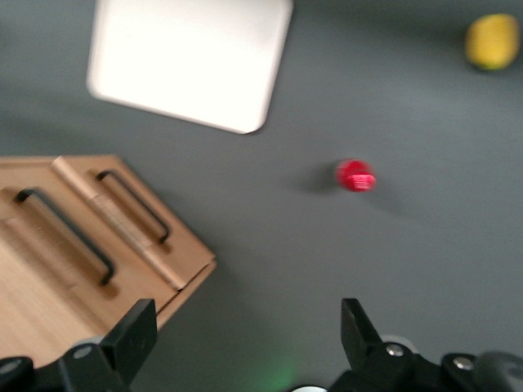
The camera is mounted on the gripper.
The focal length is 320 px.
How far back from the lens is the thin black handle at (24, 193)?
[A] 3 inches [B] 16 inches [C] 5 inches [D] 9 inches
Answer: [B]
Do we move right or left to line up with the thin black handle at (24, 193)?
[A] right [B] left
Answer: [B]
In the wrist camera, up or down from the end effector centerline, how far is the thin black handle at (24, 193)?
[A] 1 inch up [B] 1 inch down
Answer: [A]
